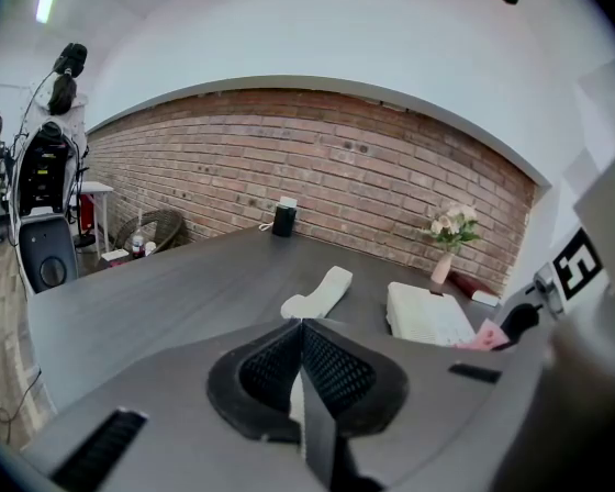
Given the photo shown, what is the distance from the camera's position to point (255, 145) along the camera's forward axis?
27.99 inches

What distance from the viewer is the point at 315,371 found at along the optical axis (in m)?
0.089

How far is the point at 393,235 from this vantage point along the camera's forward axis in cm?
69.4

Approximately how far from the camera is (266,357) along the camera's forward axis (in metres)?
0.072

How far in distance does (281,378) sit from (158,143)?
153.2 centimetres

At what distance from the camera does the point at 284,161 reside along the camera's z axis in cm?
70.6

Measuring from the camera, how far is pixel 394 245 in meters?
0.702

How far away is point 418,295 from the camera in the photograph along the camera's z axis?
270mm

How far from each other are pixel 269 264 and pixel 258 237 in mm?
200

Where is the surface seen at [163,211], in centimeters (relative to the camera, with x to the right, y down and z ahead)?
(-94.9, -21.7, 85.4)

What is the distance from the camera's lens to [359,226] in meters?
0.715

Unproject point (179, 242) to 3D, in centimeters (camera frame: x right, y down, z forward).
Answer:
(-85.7, -1.6, 93.6)

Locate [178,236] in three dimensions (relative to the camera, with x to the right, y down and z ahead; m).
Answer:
(-0.863, -0.052, 0.929)

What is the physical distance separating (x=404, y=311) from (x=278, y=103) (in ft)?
3.078

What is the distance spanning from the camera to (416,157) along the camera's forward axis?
1.947 feet

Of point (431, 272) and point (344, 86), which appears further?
point (431, 272)

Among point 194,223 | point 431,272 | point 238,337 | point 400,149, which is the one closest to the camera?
point 238,337

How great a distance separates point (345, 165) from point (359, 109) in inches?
10.84

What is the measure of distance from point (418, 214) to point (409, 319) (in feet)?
1.980

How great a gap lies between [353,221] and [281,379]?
69.4 centimetres

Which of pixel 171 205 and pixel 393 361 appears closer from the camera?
pixel 393 361

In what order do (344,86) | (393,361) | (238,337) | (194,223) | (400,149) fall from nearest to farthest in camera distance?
(393,361) < (238,337) < (344,86) < (400,149) < (194,223)

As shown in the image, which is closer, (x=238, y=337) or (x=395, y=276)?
(x=238, y=337)
